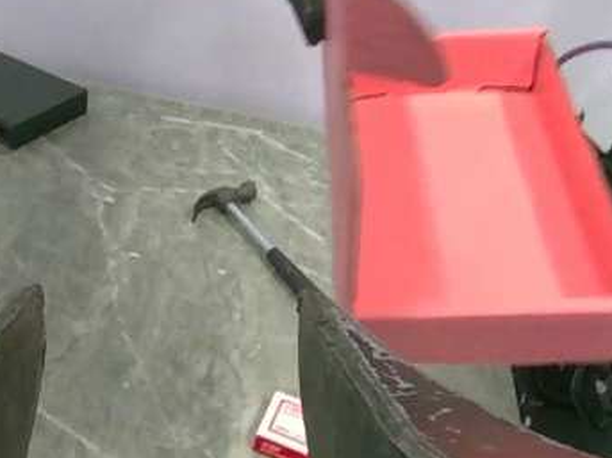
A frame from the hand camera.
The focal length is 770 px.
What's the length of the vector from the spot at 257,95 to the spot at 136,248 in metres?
0.315 m
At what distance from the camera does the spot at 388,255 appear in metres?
0.251 m
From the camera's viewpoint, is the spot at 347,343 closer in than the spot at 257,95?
yes
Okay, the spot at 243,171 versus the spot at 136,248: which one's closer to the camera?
the spot at 136,248
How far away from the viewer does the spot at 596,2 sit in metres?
0.769 m
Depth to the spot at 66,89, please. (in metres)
0.712 m
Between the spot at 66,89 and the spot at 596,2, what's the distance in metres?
0.513 m
